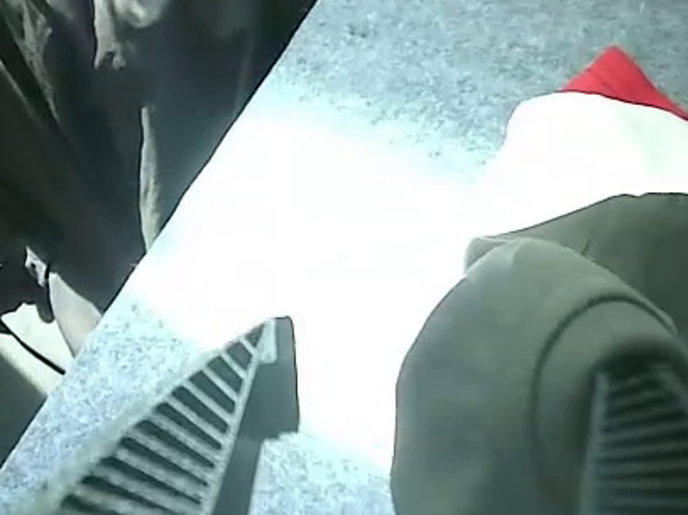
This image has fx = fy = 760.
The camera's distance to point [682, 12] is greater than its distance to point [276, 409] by 10.6in.
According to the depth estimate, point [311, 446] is 14.6in from the camera.
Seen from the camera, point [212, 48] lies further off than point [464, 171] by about 4.0in.
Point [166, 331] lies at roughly 17.1in from the camera.
